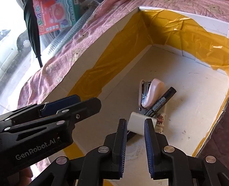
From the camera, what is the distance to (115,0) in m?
0.524

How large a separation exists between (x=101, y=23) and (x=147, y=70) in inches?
13.98

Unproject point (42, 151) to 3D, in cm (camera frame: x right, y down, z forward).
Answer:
(-5.1, 4.0, 8.0)

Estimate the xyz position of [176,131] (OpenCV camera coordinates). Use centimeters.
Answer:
(10.5, 6.9, 21.2)

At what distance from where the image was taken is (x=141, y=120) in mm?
211

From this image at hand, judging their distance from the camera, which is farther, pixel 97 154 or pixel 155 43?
pixel 155 43

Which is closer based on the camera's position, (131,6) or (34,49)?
(131,6)

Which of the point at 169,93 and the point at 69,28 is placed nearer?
the point at 169,93

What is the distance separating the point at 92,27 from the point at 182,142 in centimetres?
52.5

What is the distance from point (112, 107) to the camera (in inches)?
11.72

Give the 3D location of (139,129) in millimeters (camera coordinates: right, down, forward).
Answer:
(39, 58, 211)

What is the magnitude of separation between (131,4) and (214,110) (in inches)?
20.47

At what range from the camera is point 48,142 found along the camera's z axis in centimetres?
8.4

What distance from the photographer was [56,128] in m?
0.090

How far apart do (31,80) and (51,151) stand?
0.494 m

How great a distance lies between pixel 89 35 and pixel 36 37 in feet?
0.935

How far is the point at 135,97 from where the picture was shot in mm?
286

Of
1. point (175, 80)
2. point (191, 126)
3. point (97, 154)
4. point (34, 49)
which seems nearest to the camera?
point (97, 154)

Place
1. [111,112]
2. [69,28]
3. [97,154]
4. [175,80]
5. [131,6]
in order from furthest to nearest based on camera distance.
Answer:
[69,28] → [131,6] → [111,112] → [175,80] → [97,154]

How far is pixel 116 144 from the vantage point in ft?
0.288

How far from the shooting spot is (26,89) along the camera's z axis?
0.475m

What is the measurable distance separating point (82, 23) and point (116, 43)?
420 mm

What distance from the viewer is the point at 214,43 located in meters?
0.182
